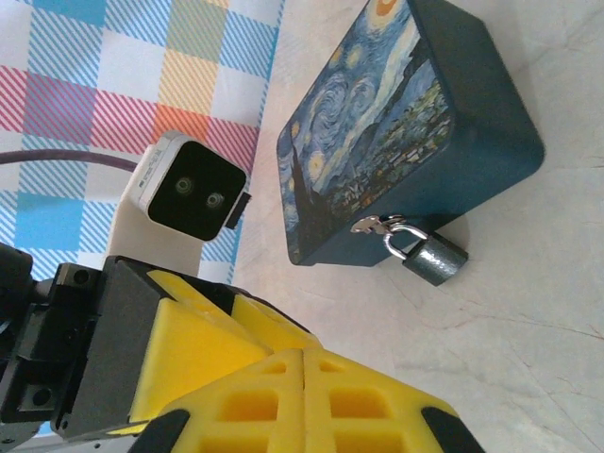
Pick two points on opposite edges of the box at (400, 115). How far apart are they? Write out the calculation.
True size ≈ 18.3 cm
Endpoints: (279, 184), (501, 59)
Size in pixels = sqrt((501 - 279)^2 + (184 - 59)^2) = 255 px
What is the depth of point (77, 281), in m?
0.15
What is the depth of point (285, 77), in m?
0.54
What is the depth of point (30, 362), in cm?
13.5
